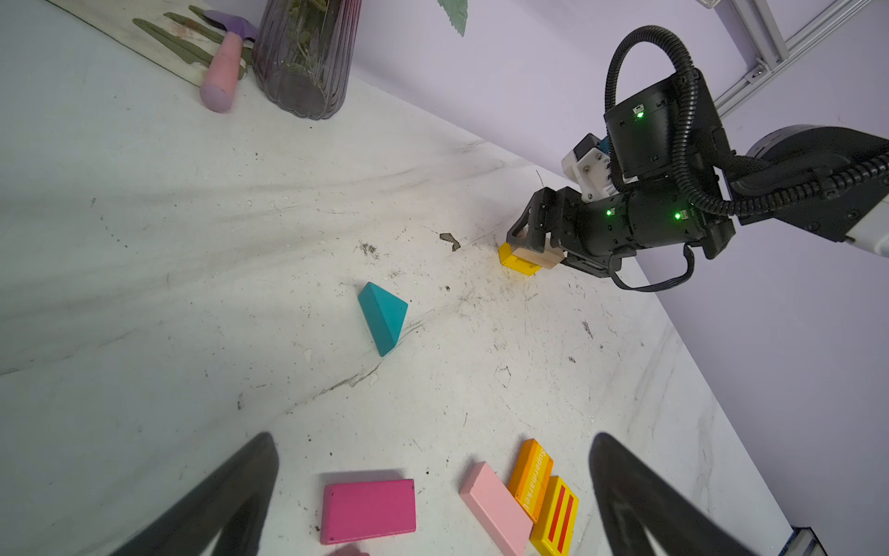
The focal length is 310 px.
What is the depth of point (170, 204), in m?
0.25
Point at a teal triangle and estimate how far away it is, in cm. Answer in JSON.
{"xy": [384, 309], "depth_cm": 26.7}
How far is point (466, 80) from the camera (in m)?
0.55
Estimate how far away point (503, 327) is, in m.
0.38
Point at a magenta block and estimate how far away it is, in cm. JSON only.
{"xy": [368, 510], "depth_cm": 20.3}
